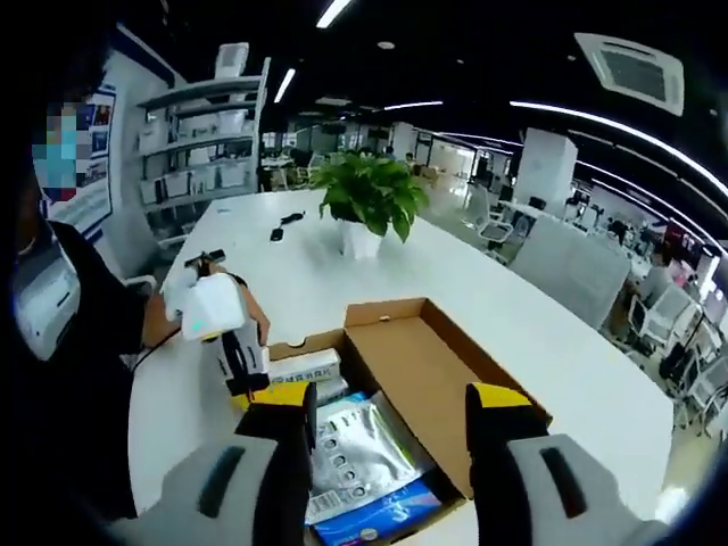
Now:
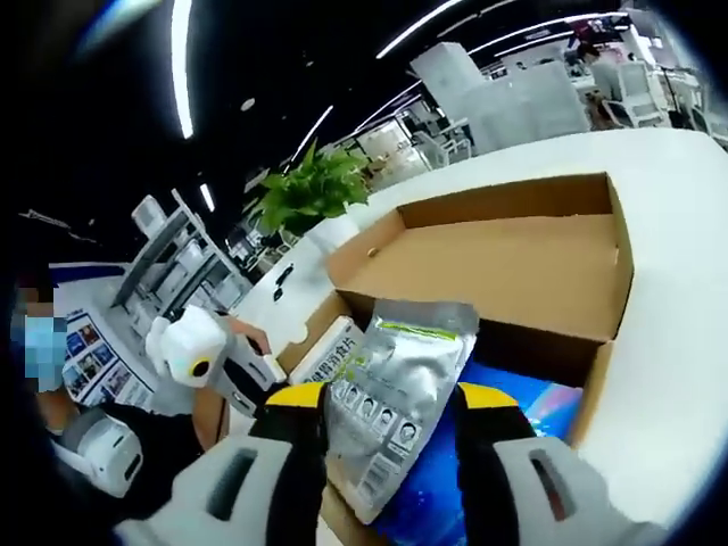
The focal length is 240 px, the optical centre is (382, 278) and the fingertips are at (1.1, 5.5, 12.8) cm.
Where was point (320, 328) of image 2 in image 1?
[313, 347]
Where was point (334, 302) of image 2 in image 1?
[337, 336]
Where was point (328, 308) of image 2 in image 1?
[328, 338]
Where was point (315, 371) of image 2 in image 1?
[292, 376]
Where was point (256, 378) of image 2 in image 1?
[248, 360]
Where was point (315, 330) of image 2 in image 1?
[309, 346]
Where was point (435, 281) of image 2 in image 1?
[411, 396]
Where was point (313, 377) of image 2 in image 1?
[287, 378]
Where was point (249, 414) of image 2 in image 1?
[223, 377]
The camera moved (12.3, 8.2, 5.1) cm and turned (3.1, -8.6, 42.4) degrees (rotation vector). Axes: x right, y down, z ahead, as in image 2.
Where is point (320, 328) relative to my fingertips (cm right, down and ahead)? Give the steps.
Same point in image 1: (313, 347)
Lens distortion: small
Corrected for the turn = (313, 347) rotated by (-3.1, 8.6, -42.4) degrees = (415, 375)
Parallax in x = 415 − 320 = 95 px
Pixels from centre = 415 − 382 = 33 px
Depth = (focal length × move right − pixels from centre × move ahead) / parallax = (240 × 12.3 − 33 × 5.1) / 95 = (2952 − 168.3) / 95 = 2783.7 / 95 = 29.3 cm
Right of the camera ≈ -7.9 cm
Down from the camera ≈ 6.4 cm
Offset = (right, down, depth) − fingertips = (-7.9, 6.4, 29.3) − (1.1, 5.5, 12.8) = (-9.0, 0.9, 16.5) cm
Would closing now pinch that exact spot? no
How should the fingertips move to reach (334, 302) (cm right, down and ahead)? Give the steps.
Same point in image 1: (337, 336)
Lens distortion: small
Corrected for the turn = (337, 336) rotated by (-3.1, 8.6, -42.4) degrees = (426, 351)
Parallax in x = 426 − 334 = 92 px
Pixels from centre = 426 − 382 = 44 px
Depth = (focal length × move right − pixels from centre × move ahead) / parallax = (240 × 12.3 − 44 × 5.1) / 92 = (2952 − 224.4) / 92 = 2727.6 / 92 = 29.6 cm
Right of the camera = (x − centre x) × depth / focal length = (334 − 382) × 29.6 / 240 = -5.9 cm
Down from the camera = (y − centre y) × depth / focal length = (302 − 278) × 29.6 / 240 = 3.0 cm
Offset = (right, down, depth) − fingertips = (-5.9, 3.0, 29.6) − (1.1, 5.5, 12.8) = (-7.0, -2.5, 16.8) cm
Would closing now pinch that exact spot? no
